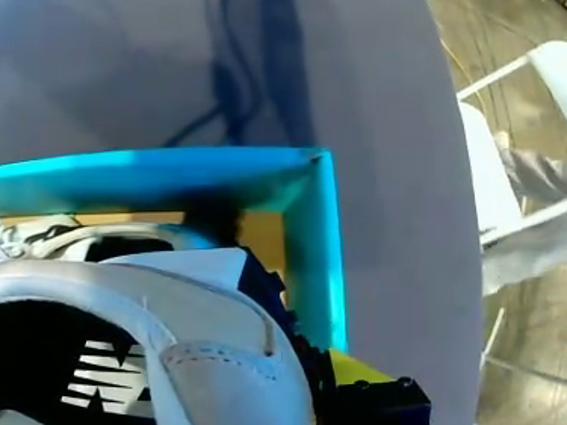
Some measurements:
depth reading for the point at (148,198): 9.2 inches.
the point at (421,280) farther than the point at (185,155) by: 6.2 inches.
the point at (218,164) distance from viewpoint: 6.6 inches.
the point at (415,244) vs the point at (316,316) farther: The point at (415,244).
